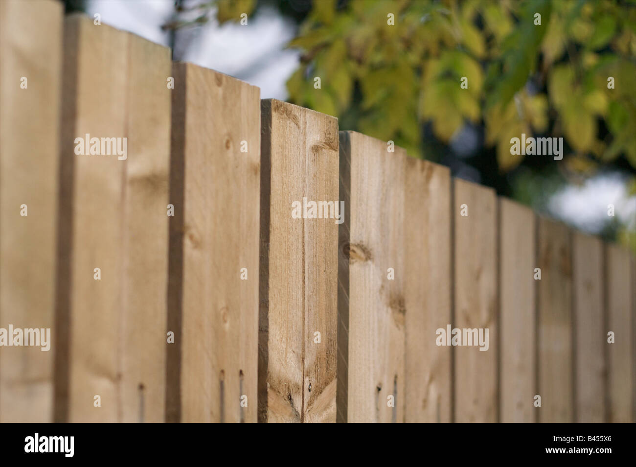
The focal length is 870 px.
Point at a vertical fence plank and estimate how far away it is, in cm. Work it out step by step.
Location: (90, 222)
Edge pixels: (87, 419), (90, 18)
Size in the image = sqrt((90 - 87)^2 + (419 - 18)^2) = 401 px
Actual size: about 34.0 cm
Distance from the camera = focal length * actual size / size in the image = 870 * 34.0 / 401 = 73.8 cm
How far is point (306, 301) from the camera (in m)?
0.942
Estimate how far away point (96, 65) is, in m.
0.744
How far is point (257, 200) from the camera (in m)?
0.882
